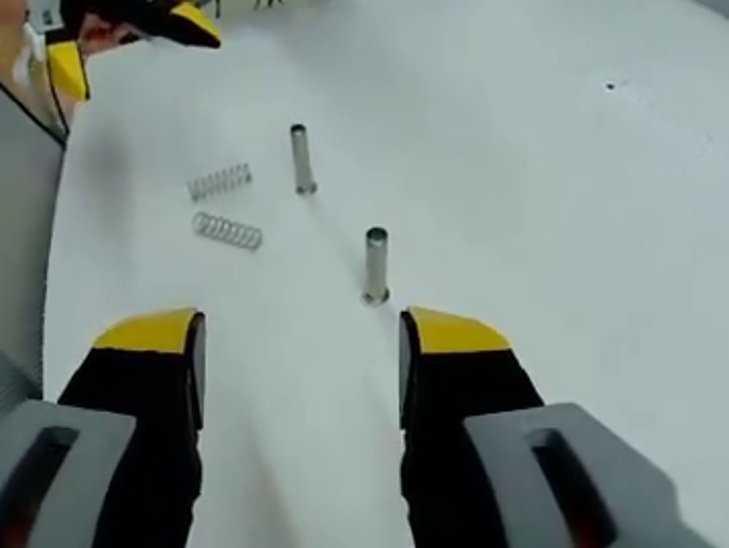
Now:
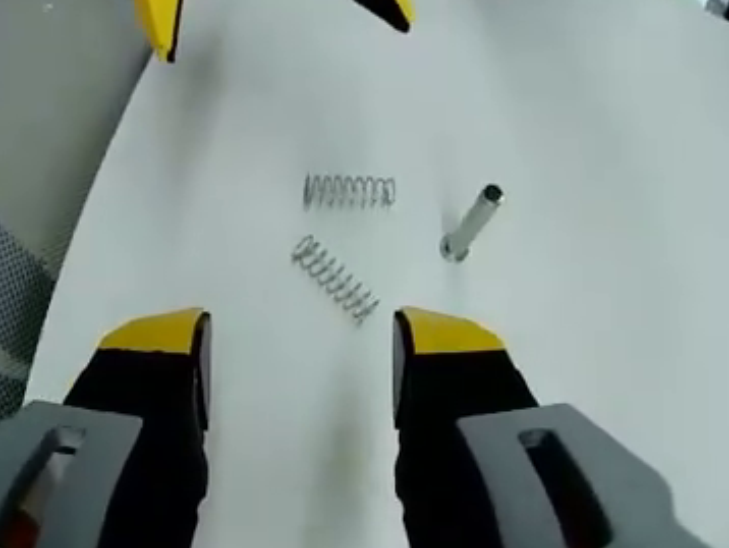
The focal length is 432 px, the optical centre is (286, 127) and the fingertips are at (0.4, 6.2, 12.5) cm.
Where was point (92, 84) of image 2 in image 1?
[24, 201]
